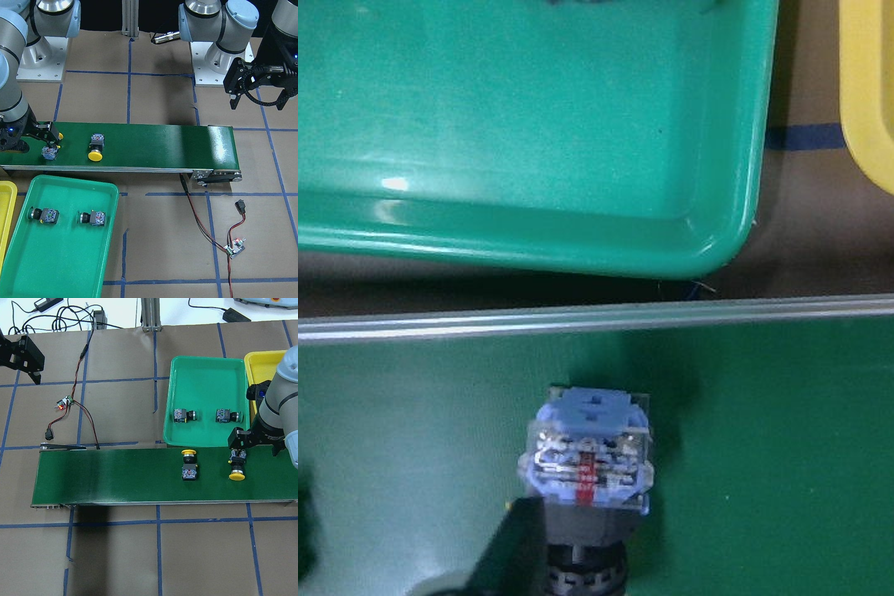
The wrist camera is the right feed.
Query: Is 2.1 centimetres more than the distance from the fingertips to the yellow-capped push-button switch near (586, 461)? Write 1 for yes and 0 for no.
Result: 0
